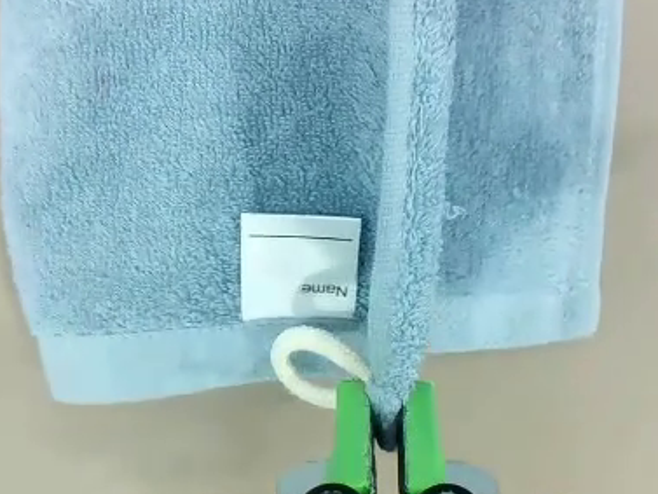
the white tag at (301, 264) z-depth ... 7.3 in.
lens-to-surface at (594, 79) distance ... 6.9 in.
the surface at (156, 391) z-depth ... 7.8 in.
